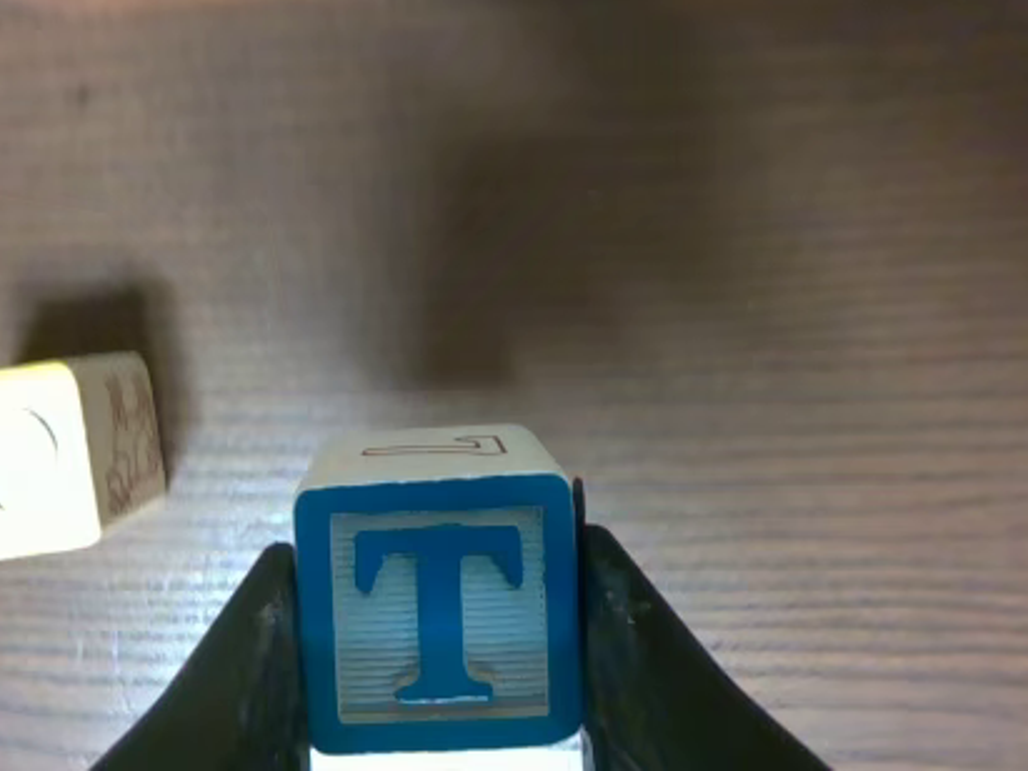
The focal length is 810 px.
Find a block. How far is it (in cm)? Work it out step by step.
Location: (436, 524)
Opposite edges: (301, 596), (575, 582)
Apparent span = √((575 - 301)² + (596 - 582)²) = 274 px
Real span ≈ 2.9 cm
Depth = focal length × real span / apparent span = 810 × 2.9 / 274 = 8.6 cm
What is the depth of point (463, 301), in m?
0.158
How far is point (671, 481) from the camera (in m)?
0.155
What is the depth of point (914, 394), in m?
0.152
